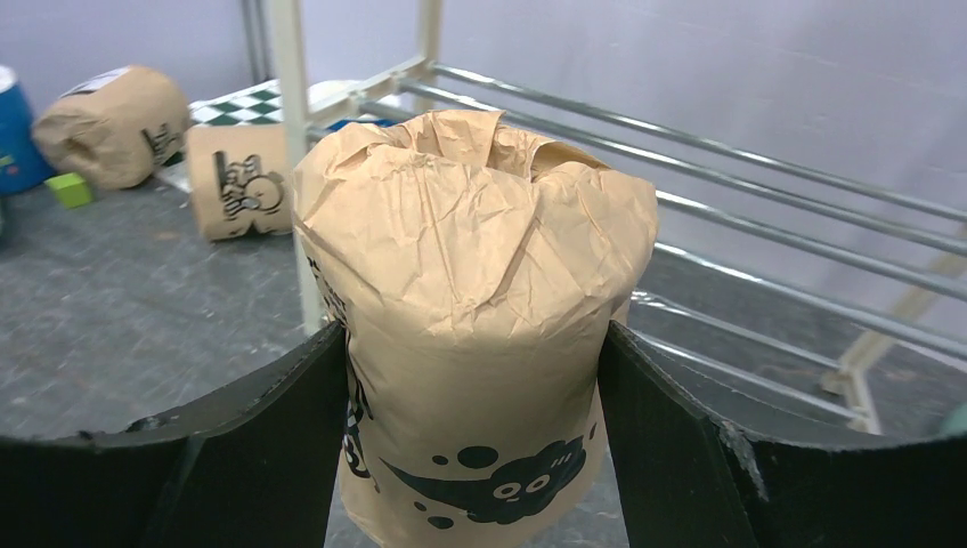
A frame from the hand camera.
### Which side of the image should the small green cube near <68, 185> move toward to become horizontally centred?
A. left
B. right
B.

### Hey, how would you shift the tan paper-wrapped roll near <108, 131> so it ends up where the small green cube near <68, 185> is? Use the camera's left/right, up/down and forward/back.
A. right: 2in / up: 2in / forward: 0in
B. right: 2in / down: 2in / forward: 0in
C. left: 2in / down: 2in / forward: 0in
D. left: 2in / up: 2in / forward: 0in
C.

